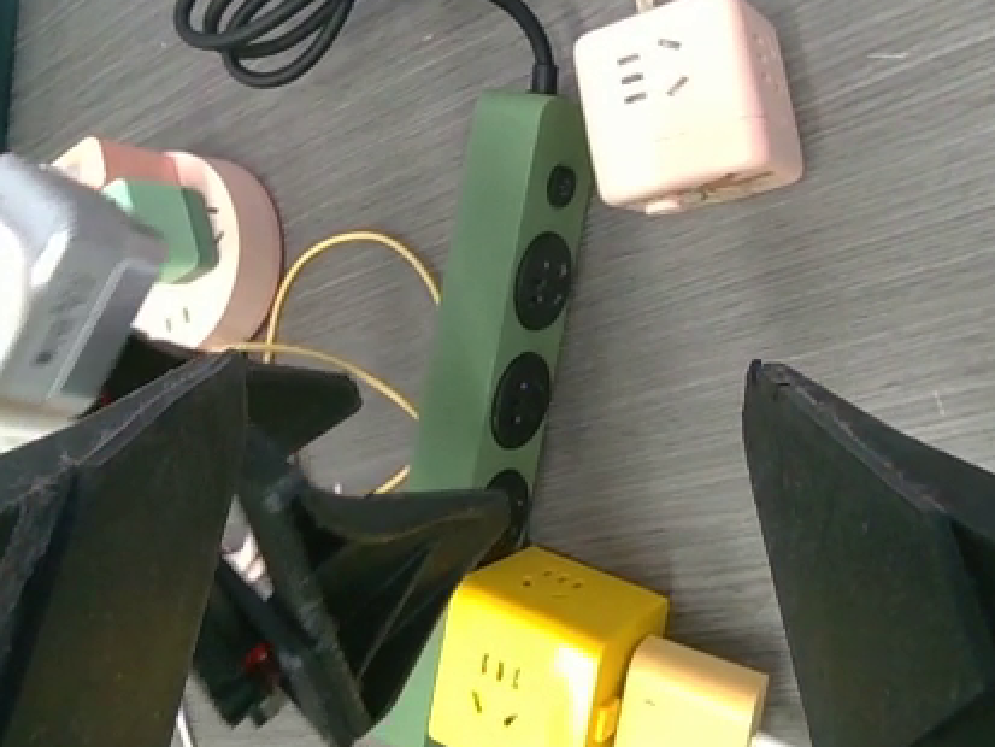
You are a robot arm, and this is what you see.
Camera's-eye view: which sideways move, left or right, would risk hitting the white adapter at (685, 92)?
a. right
b. left
a
Scanning this image left to right, as in English, would you reach the white adapter before or after the centre?
a. after
b. before
a
